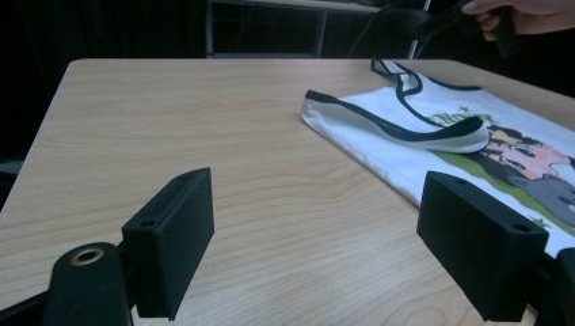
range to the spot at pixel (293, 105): 36 centimeters
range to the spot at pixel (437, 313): 14 centimeters
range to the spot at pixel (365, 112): 31 centimeters
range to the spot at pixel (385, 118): 33 centimeters
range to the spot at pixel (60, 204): 18 centimeters
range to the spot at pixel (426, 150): 29 centimeters
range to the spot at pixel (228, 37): 189 centimeters
